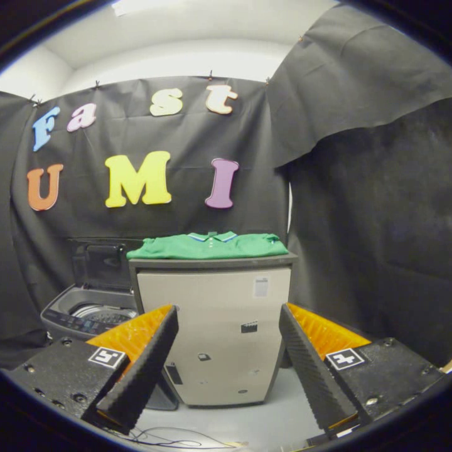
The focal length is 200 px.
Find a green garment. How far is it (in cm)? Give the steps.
Pixel: (226, 245)
Endpoints: (139, 248), (282, 243)
Size in pixels = √((282 − 139)² + (248 − 243)²) = 143 px
Physical size ≈ 36.7 cm
Depth = focal length × physical size ÷ size in pixels = 200 × 36.7 ÷ 143 = 51.3 cm
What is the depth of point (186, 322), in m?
0.445
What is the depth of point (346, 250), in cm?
66.3
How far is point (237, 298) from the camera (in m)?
0.457
